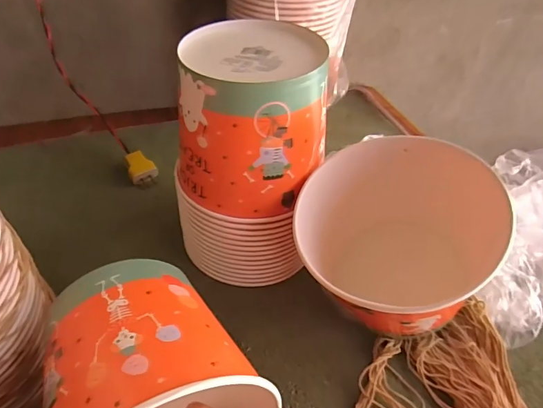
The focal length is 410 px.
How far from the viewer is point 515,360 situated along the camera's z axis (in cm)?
41.8

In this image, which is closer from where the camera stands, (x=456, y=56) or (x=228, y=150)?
(x=228, y=150)

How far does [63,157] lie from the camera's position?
0.643 meters

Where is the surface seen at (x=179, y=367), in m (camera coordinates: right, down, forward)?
(-0.056, 0.099, 0.240)

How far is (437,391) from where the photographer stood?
385mm

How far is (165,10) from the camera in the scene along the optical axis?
2.113 ft

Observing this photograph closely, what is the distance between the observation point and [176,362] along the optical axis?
243 millimetres

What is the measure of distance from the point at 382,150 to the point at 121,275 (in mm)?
254

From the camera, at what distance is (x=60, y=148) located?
652 mm

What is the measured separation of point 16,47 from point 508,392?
0.761 metres

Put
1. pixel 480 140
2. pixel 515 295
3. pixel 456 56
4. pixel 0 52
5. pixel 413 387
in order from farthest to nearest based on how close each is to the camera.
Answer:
pixel 480 140, pixel 456 56, pixel 0 52, pixel 515 295, pixel 413 387

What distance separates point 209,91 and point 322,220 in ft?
0.557

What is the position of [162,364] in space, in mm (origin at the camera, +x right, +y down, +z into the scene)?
(-66, 97, 239)

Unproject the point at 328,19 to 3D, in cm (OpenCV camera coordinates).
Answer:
(7.3, -23.8, 54.8)

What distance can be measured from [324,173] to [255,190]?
66 millimetres

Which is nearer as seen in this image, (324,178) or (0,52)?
(324,178)

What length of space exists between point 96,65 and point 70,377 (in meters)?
0.585

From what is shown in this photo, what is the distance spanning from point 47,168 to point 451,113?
85.4cm

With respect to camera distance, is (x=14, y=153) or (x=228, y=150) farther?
(x=14, y=153)

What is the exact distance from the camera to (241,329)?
43.0 centimetres

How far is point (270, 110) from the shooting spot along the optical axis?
33.1 centimetres

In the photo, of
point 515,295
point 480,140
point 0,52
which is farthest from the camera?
point 480,140

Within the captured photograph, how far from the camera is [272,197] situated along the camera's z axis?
38.3 centimetres
